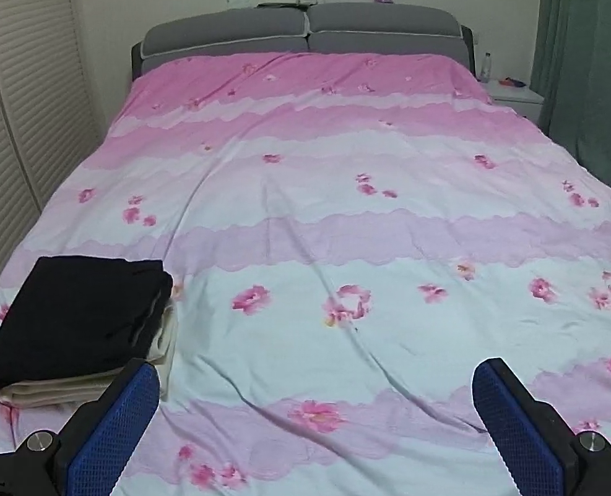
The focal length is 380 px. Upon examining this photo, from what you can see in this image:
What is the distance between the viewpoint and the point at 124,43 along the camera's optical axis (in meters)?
1.889

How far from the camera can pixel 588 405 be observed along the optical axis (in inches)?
16.86

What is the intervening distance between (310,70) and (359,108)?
14.92 inches

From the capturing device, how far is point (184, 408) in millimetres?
496

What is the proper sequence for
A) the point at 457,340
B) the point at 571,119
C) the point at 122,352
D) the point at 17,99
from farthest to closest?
the point at 571,119 > the point at 17,99 > the point at 457,340 > the point at 122,352

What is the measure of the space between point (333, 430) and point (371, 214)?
0.451 metres

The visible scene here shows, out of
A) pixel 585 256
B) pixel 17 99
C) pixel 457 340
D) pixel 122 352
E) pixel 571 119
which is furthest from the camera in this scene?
pixel 571 119

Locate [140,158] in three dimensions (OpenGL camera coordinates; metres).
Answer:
(-0.497, 0.269, -1.043)

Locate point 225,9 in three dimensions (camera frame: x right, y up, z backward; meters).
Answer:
(-0.469, 1.374, -1.848)

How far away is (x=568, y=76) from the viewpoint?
1.624 metres

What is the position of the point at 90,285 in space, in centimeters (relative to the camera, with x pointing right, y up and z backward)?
(-36.8, -6.3, -57.3)

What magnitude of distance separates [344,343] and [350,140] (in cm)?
64.7

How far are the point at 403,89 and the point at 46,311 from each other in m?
1.382

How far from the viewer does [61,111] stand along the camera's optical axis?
168.4cm

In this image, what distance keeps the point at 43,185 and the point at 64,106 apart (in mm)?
503

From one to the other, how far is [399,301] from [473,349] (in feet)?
0.488

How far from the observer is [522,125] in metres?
1.127

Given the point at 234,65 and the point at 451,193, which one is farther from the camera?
the point at 234,65

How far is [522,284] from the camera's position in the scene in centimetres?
63.4

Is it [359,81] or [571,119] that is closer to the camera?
[359,81]

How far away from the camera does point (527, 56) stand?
6.623 feet

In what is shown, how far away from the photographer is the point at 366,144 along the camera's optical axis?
1.017 meters

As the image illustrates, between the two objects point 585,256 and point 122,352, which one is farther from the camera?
point 585,256
